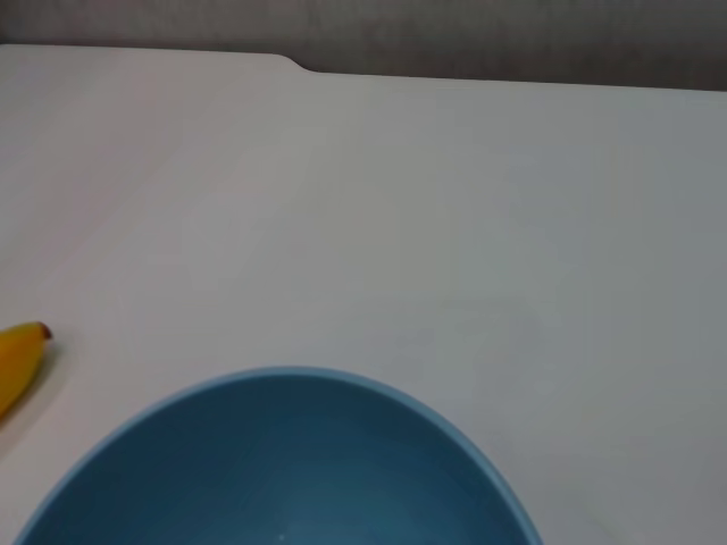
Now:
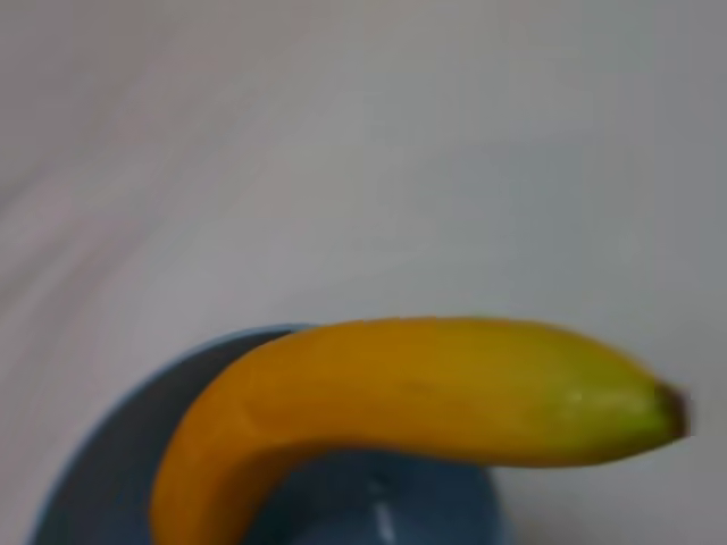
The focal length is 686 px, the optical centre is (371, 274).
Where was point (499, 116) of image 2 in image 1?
[353, 229]
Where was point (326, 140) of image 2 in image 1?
[203, 259]
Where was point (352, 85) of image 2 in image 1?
[227, 212]
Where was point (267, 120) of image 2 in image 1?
[148, 246]
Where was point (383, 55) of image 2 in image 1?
[254, 185]
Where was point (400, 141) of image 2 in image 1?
[269, 255]
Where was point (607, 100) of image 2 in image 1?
[440, 211]
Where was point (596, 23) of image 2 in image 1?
[430, 152]
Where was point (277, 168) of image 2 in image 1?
[157, 286]
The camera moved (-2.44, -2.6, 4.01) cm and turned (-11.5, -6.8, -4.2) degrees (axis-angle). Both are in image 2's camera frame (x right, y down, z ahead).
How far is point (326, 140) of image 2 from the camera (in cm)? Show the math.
In image 1: (203, 259)
Lens distortion: small
Corrected for the turn = (203, 259) rotated by (11.5, 6.8, 4.2) degrees = (291, 111)
Parallax in x = 291 - 326 = -35 px
Pixels from centre = 291 - 371 = -80 px
Depth = (focal length * move right - pixels from centre * move ahead) / parallax = (686 * (-2.44) - (-80) * 4.01) / (-35) = (-1673.84 - (-320.8)) / (-35) = -1353.04 / (-35) = 38.7 cm
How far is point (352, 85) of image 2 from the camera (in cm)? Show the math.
In image 1: (227, 212)
Lens distortion: small
Corrected for the turn = (227, 212) rotated by (11.5, 6.8, 4.2) degrees = (317, 63)
Parallax in x = 317 - 352 = -35 px
Pixels from centre = 317 - 371 = -54 px
Depth = (focal length * move right - pixels from centre * move ahead) / parallax = (686 * (-2.44) - (-54) * 4.01) / (-35) = (-1673.84 - (-216.54)) / (-35) = -1457.3 / (-35) = 41.6 cm
